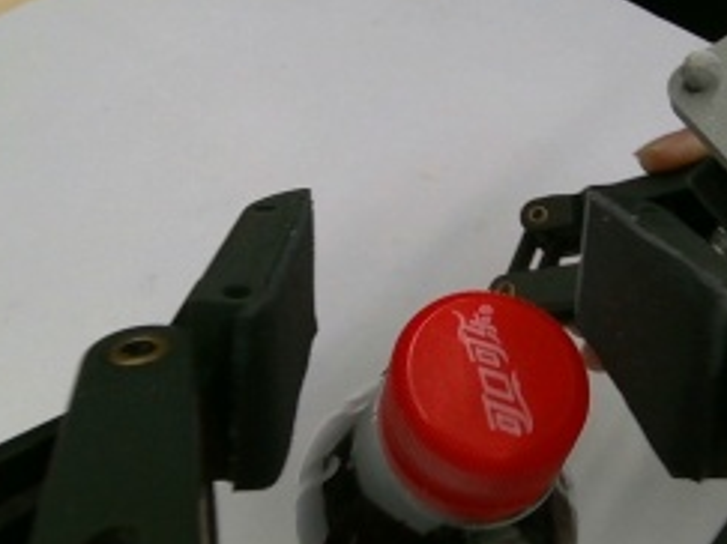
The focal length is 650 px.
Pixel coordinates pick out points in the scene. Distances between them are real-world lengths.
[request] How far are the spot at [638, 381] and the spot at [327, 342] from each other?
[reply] 21.5 cm.
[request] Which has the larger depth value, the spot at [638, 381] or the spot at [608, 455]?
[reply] The spot at [608, 455].
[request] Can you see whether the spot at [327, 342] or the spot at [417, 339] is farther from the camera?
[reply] The spot at [327, 342].
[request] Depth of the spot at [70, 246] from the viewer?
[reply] 31.6 cm.
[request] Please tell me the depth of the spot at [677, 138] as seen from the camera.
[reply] 14.9 cm.
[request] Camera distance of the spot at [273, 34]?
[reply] 40.6 cm.
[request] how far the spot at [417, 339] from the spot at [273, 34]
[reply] 35.1 cm.
